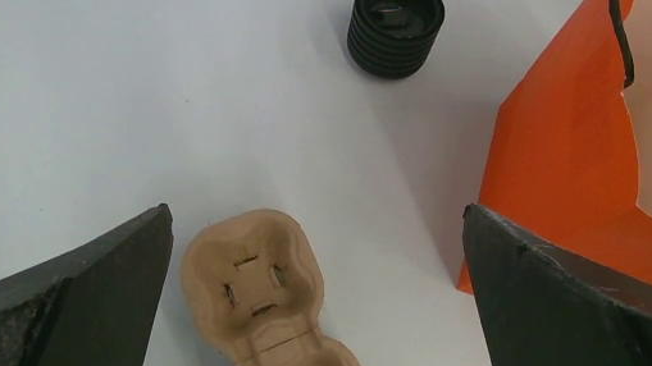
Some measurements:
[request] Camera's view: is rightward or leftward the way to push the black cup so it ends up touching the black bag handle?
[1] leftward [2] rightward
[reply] 2
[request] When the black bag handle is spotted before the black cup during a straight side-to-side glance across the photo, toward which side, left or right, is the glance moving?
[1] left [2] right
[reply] 1
